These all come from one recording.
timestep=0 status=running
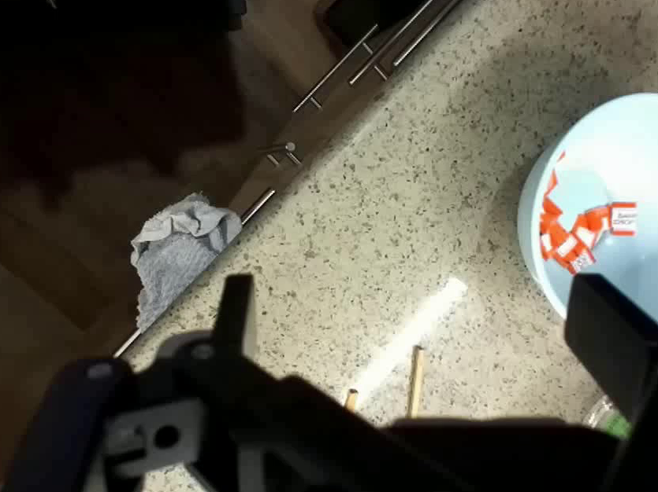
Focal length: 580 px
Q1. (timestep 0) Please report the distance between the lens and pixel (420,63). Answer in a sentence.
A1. The range from the camera to pixel (420,63) is 453 mm.

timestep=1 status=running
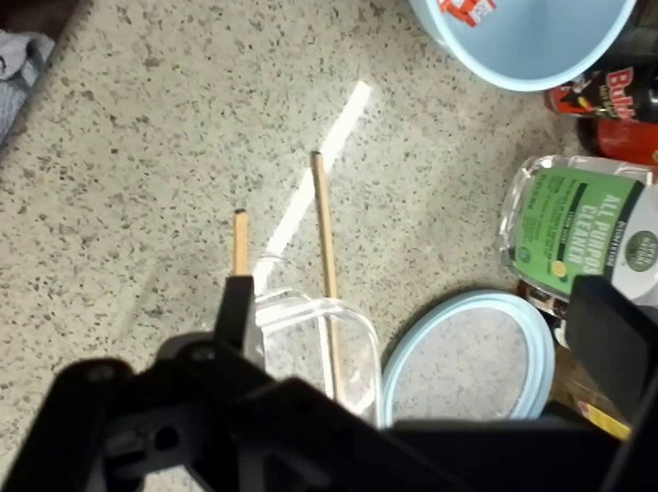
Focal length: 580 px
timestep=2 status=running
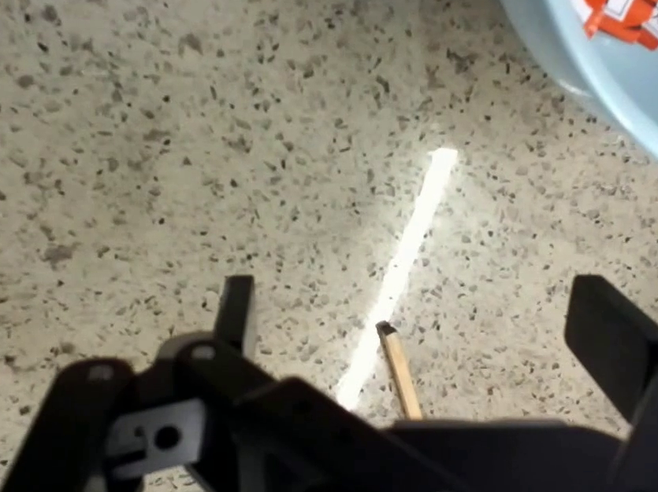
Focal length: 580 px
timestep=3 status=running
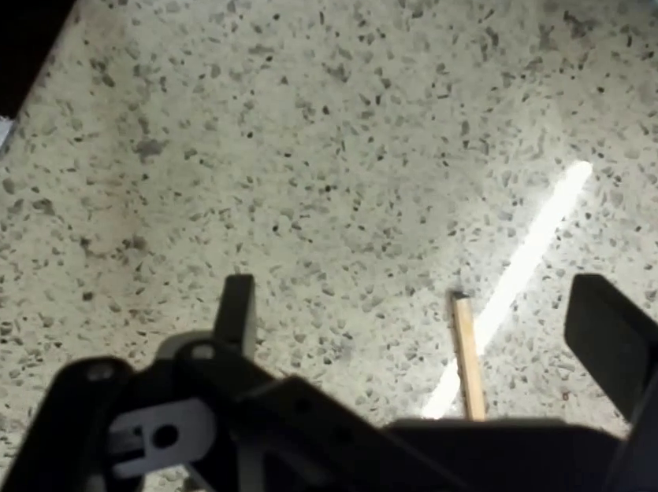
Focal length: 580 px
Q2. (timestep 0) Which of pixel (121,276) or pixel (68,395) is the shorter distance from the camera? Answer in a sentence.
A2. The nearer to the camera, of pixel (121,276) and pixel (68,395), is pixel (68,395).

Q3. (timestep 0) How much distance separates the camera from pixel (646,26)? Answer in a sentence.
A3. Measured from the camera, pixel (646,26) is 502 mm away.

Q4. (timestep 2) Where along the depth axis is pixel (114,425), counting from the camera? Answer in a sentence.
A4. Pixel (114,425) has a depth from the camera of 96 mm.

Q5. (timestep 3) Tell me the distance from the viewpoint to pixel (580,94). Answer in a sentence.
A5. The distance between the lens and pixel (580,94) is 211 mm.

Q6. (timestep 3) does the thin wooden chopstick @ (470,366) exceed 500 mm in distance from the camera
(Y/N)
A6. N

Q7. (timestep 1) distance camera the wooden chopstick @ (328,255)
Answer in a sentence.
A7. The picture puts the wooden chopstick @ (328,255) at a depth of 422 mm.

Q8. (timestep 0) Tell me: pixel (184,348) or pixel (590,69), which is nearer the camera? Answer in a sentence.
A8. Measured from the camera, the closer of pixel (184,348) and pixel (590,69) is pixel (184,348).

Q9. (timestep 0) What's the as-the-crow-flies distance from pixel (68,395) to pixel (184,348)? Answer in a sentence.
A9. A string stretched from pixel (68,395) to pixel (184,348) would measure 23 mm.

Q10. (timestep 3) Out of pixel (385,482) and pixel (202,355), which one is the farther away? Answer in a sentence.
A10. Seen from the camera, of pixel (385,482) and pixel (202,355) the further one is pixel (202,355).

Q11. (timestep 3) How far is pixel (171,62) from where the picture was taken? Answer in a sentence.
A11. Pixel (171,62) has a depth from the camera of 194 mm.

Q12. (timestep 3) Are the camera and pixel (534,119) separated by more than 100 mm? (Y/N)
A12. Y

